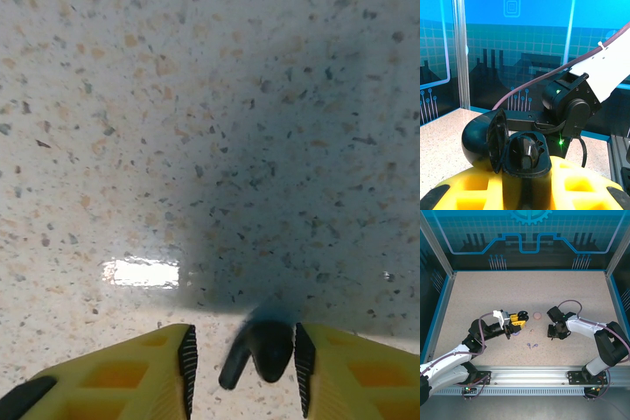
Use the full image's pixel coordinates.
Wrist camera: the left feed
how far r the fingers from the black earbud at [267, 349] My estimate: 0.7 cm.
